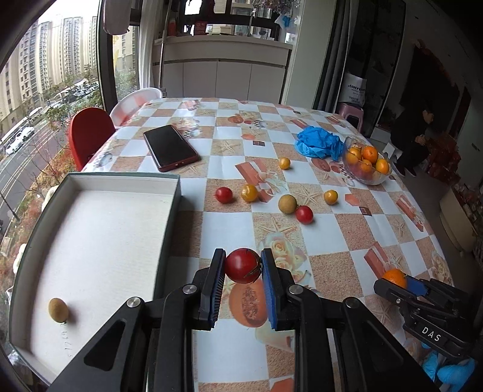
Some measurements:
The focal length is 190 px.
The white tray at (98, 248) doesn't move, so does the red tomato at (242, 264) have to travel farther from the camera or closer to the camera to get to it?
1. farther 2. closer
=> 1
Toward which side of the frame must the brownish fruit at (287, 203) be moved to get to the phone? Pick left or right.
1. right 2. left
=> 2
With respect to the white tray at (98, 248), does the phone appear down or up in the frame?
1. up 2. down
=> 1
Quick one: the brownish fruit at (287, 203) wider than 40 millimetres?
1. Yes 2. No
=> 2
